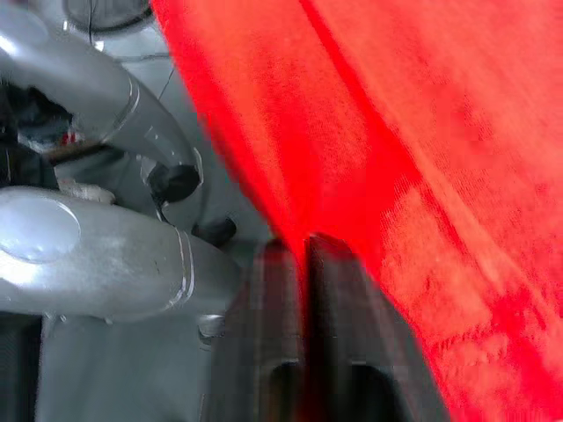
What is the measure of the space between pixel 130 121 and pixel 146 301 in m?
0.267

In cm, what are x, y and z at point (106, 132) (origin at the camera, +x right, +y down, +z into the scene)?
(-23.7, -10.3, 46.3)

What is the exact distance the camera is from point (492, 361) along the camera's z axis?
0.086 metres

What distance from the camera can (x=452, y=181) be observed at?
9.8cm

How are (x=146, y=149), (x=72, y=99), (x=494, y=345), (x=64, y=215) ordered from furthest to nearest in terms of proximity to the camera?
(x=146, y=149) → (x=72, y=99) → (x=64, y=215) → (x=494, y=345)

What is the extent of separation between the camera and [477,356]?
87 millimetres

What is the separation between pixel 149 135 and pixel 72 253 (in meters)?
0.288

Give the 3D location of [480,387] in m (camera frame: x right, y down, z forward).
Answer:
(0.050, 0.045, 0.085)

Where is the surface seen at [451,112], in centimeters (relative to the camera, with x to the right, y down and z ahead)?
(5.3, -2.9, 10.5)

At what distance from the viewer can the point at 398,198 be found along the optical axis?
99 mm

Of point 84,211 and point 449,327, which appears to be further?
point 84,211

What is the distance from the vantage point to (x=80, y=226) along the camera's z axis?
27.1cm

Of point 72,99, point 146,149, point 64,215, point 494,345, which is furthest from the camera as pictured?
point 146,149

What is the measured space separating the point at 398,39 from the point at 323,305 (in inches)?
3.67

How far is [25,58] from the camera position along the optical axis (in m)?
0.340

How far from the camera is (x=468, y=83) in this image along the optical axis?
0.108m

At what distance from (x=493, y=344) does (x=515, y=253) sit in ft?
0.081

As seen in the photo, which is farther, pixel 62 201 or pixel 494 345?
pixel 62 201

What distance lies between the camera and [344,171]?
100 mm

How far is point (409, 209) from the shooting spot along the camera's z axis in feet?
0.320

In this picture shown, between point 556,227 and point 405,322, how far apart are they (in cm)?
6.4

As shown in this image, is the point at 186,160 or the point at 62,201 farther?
the point at 186,160

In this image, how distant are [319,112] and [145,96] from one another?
447mm
